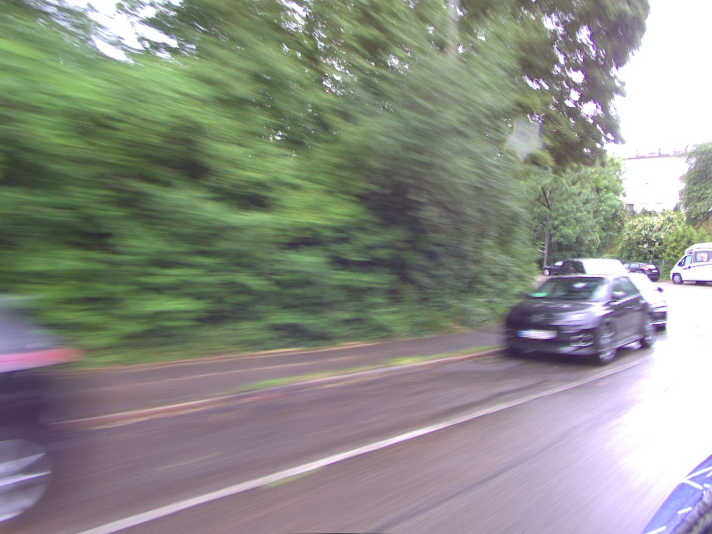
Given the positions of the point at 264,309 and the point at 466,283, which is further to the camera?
the point at 466,283

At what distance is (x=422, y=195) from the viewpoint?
7995mm

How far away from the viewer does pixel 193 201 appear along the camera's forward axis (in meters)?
6.23

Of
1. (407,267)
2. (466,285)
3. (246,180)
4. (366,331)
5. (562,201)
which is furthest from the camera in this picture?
(562,201)

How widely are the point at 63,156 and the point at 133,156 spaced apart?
2.72 feet

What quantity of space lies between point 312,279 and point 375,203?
7.01 feet

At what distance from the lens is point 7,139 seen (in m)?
5.43

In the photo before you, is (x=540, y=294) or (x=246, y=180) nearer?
(x=246, y=180)

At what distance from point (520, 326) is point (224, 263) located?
17.1 ft

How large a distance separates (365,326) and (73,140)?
5762 millimetres

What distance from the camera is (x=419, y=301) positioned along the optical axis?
32.5ft

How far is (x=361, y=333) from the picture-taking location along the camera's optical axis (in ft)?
28.5

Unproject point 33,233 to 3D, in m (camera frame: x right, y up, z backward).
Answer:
(-4.28, 0.43, -5.73)

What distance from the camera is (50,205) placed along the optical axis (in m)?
5.55

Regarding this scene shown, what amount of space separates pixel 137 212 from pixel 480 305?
27.6ft

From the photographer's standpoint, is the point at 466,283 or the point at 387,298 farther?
the point at 466,283

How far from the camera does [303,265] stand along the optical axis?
24.5 feet

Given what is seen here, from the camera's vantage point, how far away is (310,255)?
7.28 metres

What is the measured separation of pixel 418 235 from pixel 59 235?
6624 millimetres

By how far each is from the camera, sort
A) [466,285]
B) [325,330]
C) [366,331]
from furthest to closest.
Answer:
[466,285], [366,331], [325,330]

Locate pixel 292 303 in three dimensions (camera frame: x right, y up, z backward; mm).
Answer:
(-1137, -630, -7849)

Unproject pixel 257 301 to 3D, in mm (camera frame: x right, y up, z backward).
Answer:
(-1664, -552, -7432)

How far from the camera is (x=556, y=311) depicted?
7648 mm
